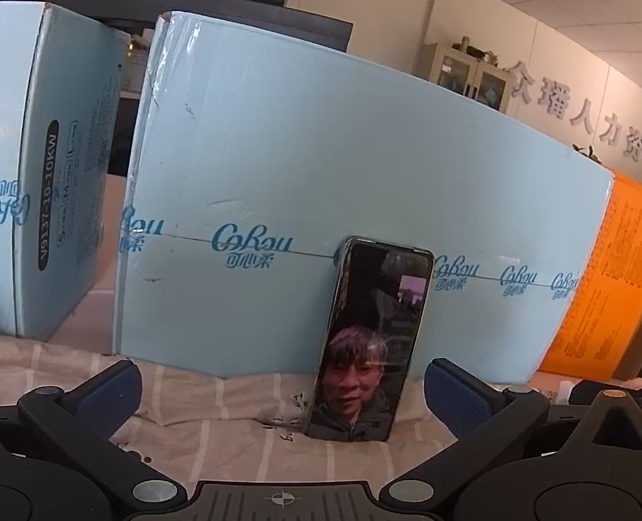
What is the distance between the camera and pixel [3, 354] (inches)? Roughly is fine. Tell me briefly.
Depth: 9 inches.
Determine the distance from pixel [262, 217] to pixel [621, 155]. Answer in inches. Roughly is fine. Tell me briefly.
Somewhere around 229 inches.
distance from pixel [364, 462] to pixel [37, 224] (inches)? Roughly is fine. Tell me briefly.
Around 12 inches, point to point.
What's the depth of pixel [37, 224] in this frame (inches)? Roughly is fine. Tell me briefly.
It's 11 inches away.
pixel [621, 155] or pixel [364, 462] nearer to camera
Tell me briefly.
Closer: pixel [364, 462]
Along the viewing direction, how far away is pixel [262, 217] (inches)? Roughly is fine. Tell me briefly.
Around 11 inches.
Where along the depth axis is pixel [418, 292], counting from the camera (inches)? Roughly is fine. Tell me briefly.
It's about 13 inches away.
